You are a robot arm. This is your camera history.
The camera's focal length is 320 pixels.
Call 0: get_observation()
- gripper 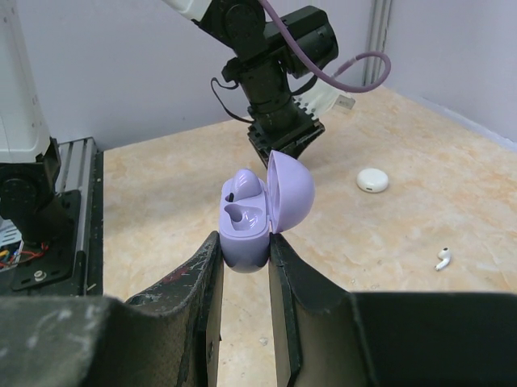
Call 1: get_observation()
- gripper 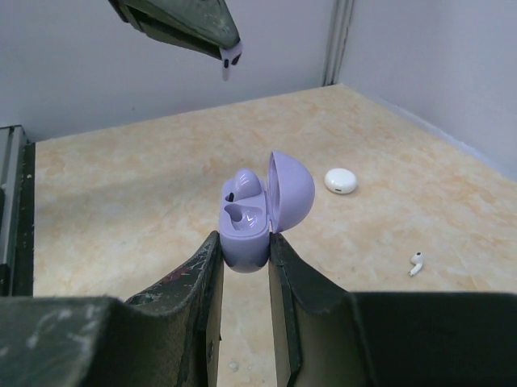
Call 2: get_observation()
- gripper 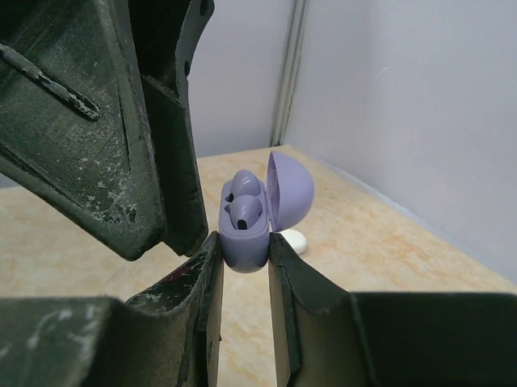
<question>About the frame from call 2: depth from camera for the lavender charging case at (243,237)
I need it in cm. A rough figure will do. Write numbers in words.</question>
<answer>twelve centimetres</answer>
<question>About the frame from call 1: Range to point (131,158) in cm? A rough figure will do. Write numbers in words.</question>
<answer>fifty-four centimetres</answer>
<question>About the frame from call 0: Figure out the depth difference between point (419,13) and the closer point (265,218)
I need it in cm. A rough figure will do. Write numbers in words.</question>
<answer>fifty-six centimetres</answer>
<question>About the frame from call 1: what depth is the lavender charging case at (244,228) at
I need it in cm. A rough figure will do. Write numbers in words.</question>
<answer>thirteen centimetres</answer>
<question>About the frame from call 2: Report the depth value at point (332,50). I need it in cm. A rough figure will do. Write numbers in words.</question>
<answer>seventy-two centimetres</answer>
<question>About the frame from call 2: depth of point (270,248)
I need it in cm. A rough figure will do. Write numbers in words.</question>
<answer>thirteen centimetres</answer>
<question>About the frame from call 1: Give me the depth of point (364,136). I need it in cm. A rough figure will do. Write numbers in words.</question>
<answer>sixty-two centimetres</answer>
